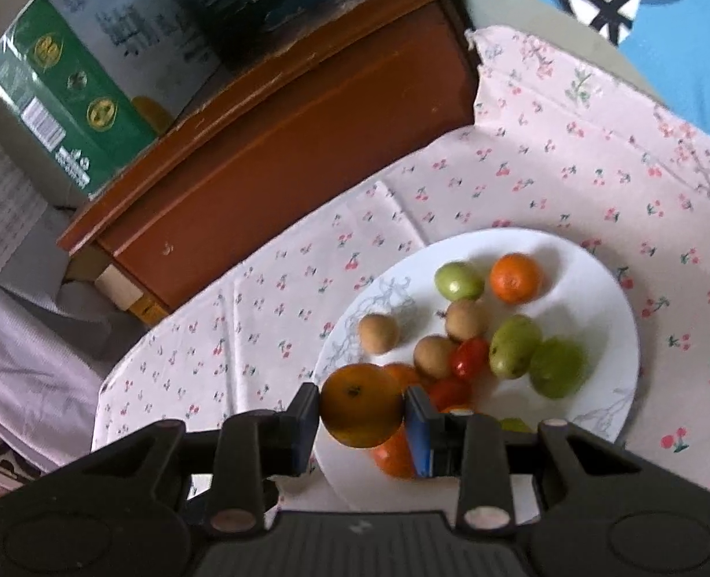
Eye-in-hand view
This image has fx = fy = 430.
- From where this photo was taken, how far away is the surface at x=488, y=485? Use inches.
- 2.6 inches or so.
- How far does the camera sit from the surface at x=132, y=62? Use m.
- Its depth is about 0.343 meters.
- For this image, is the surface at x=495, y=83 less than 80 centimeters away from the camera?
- Yes.
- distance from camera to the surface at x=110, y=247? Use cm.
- I'd say 42.7 centimeters.
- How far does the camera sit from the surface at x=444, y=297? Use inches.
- Roughly 10.9 inches.
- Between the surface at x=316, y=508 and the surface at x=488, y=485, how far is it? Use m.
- Roughly 0.211 meters.
